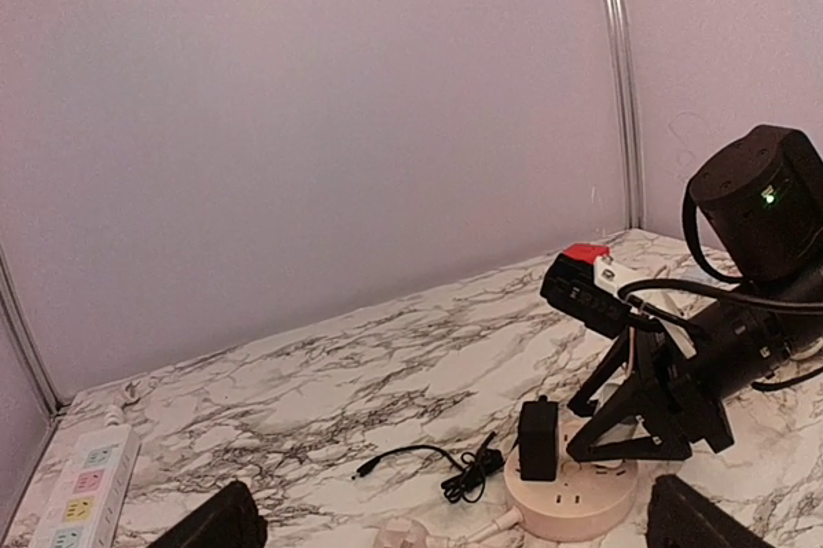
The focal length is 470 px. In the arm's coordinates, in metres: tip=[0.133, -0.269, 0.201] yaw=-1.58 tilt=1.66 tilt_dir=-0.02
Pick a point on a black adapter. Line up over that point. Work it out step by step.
Black adapter: pixel (539, 418)
Where the gripper would land: below the image
Gap right in the image ≈ 0.044 m
Gap up in the image ≈ 0.181 m
Image right, in the arm's axes = (cos(yaw), sin(yaw)) = (cos(-1.58), sin(-1.58)) = (-0.009, -1.000)
Image up, in the arm's axes = (-sin(yaw), cos(yaw)) = (1.000, -0.009)
Move = gap right * image right + gap up * image up = 0.044 * (-0.009, -1.000) + 0.181 * (1.000, -0.009) = (0.181, -0.046) m
Goal = tip + move = (0.133, -0.269) + (0.181, -0.046) = (0.314, -0.315) m
Length of the move = sqrt(0.181^2 + (-0.046)^2) = 0.187 m
Lined up before the move (within 0.02 m)? 0.187 >= 0.02, so no
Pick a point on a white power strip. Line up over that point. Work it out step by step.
White power strip: pixel (84, 493)
Where the gripper would land: below the image
Gap right in the image ≈ -0.373 m
Gap up in the image ≈ 0.153 m
Image right, in the arm's axes = (cos(yaw), sin(yaw)) = (cos(-1.58), sin(-1.58)) = (-0.009, -1.000)
Image up, in the arm's axes = (-sin(yaw), cos(yaw)) = (1.000, -0.009)
Move = gap right * image right + gap up * image up = -0.373 * (-0.009, -1.000) + 0.153 * (1.000, -0.009) = (0.156, 0.372) m
Goal = tip + move = (0.133, -0.269) + (0.156, 0.372) = (0.289, 0.103) m
Length of the move = sqrt(0.156^2 + 0.372^2) = 0.403 m
Lined up before the move (within 0.02 m)? 0.403 >= 0.02, so no
